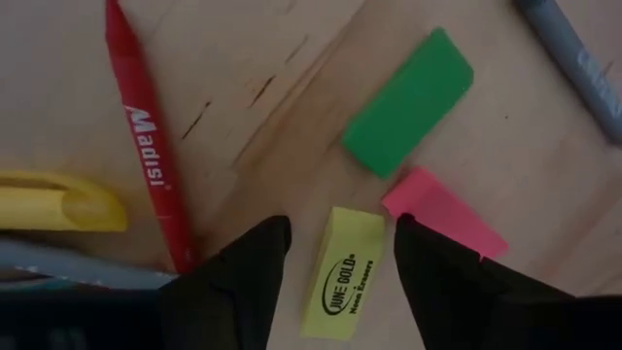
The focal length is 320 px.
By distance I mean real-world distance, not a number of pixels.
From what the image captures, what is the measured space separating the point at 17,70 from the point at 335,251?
0.089 metres

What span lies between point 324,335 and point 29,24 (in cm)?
11.4

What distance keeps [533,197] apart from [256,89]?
0.096 m

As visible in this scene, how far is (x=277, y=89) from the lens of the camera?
0.079 m

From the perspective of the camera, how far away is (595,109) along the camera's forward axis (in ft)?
0.319

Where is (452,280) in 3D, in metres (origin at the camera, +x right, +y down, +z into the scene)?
(0.031, 0.023, 0.069)

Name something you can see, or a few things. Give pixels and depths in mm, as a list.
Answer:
- grey pen [574, 58]: 90 mm
- red pen [146, 146]: 74 mm

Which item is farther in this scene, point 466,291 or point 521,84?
point 521,84

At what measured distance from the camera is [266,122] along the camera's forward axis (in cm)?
8.1

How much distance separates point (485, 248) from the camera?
0.103 m

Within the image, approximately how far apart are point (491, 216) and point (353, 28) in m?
0.075

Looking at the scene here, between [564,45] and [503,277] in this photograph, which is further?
[564,45]

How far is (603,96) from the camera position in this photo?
96 millimetres

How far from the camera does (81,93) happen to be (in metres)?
0.071

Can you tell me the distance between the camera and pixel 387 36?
7.9 centimetres

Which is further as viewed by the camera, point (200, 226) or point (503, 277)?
point (200, 226)

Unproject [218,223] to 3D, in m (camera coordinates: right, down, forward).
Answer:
(-0.026, 0.012, 0.087)

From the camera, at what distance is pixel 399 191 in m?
0.093
